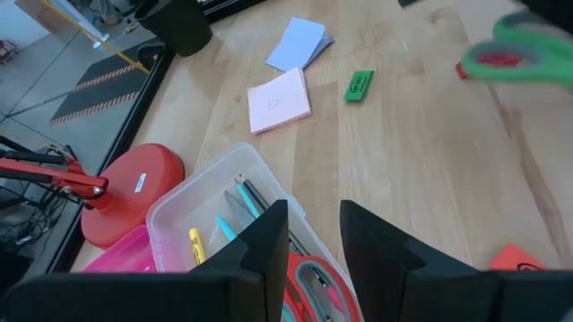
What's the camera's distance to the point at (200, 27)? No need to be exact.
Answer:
Depth: 54 centimeters.
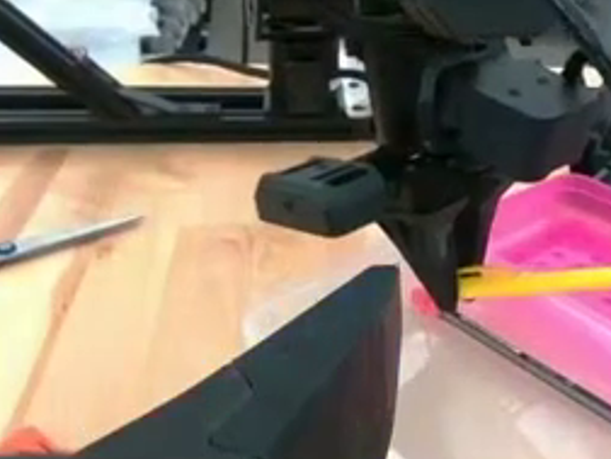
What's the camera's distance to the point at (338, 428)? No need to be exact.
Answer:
Depth: 8 centimeters.
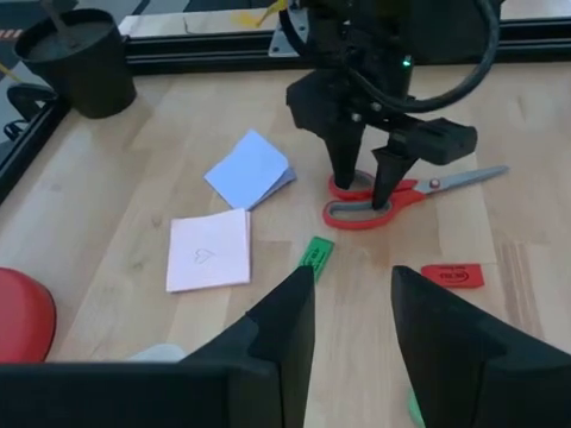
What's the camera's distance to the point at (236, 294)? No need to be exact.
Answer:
Depth: 35 centimeters.
